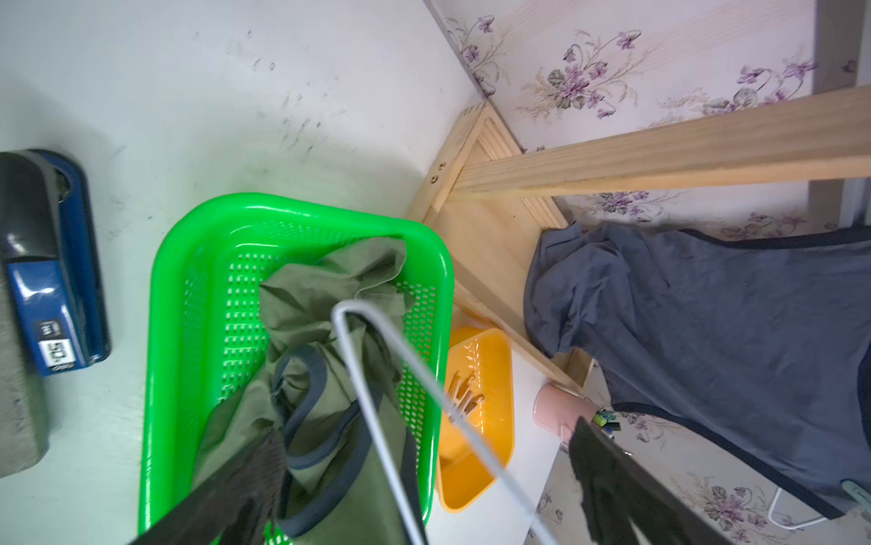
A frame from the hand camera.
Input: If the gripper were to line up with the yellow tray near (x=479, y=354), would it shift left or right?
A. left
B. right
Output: B
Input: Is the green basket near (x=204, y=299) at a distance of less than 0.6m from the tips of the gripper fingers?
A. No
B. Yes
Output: B
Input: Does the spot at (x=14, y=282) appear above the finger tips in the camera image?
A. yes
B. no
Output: A
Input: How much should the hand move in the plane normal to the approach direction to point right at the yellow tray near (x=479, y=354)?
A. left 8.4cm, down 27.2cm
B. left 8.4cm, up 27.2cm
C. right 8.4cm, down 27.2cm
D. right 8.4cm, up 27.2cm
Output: C
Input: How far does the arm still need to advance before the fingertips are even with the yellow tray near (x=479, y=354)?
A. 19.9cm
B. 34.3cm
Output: B
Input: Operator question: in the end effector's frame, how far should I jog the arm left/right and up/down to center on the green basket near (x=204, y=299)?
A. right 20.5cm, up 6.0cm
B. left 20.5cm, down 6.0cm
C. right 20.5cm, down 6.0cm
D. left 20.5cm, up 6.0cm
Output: B
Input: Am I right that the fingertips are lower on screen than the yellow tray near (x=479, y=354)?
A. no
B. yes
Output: B
